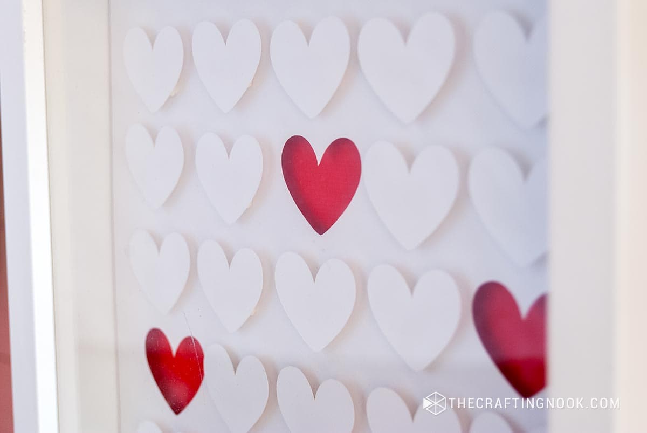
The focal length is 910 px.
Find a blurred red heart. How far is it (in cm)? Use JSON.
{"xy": [513, 336], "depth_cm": 24.2}
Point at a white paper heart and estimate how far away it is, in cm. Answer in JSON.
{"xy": [511, 204], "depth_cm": 24.0}
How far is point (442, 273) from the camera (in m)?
0.252
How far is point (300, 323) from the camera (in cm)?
27.4
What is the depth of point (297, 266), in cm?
27.4
